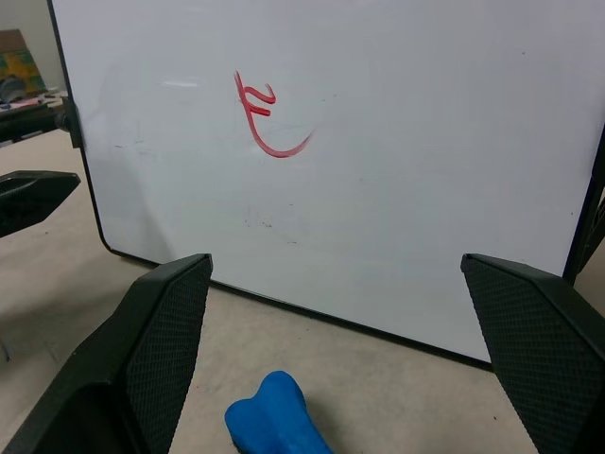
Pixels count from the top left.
**distance camera the spot at (349, 426)
[centimeters] Round it. Tell me briefly.**
From the viewpoint of this photo, the spot at (349, 426) is 17 centimeters away.

**Checking: how far is the spot at (319, 368) from my camera right now (centimeters)? Round it. Tell me briefly.**
The spot at (319, 368) has a depth from the camera of 20 centimeters.

**The spot at (543, 154) — depth (centimeters)? Round it. Tell me briefly.**
The spot at (543, 154) lies at roughly 14 centimeters from the camera.

**Taking 20 centimeters as the threshold, is the spot at (478, 115) beyond it from the camera? True or false?**
False

